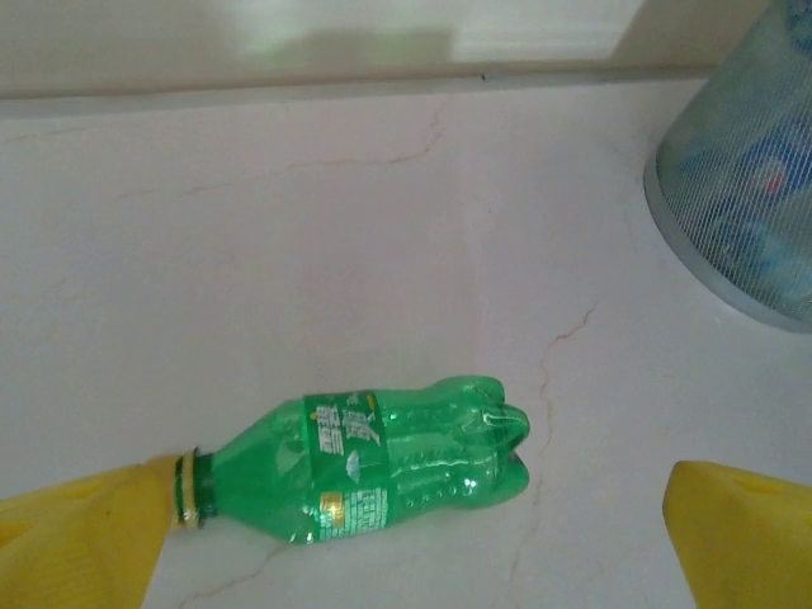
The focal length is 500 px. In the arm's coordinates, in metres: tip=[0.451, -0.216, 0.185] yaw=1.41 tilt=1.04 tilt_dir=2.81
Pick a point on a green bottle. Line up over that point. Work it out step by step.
Green bottle: at (334, 466)
Where the gripper would land: (320, 564)
Gap right in the picture: about -0.004 m
Gap up in the picture: about 0.030 m
Picture right, in the arm's axes = (cos(yaw), sin(yaw)) = (cos(1.41), sin(1.41)) = (0.160, 0.987)
Picture up, in the arm's axes = (-sin(yaw), cos(yaw)) = (-0.987, 0.160)
Move = gap right * picture right + gap up * picture up = -0.004 * (0.160, 0.987) + 0.030 * (-0.987, 0.160) = (-0.030, 0.001) m
New position = tip + move = (0.451, -0.216) + (-0.030, 0.001) = (0.421, -0.215) m
Length of the move = sqrt((-0.030)^2 + 0.001^2) = 0.030 m
Already lined up (within 0.02 m)? 0.030 >= 0.02, so no
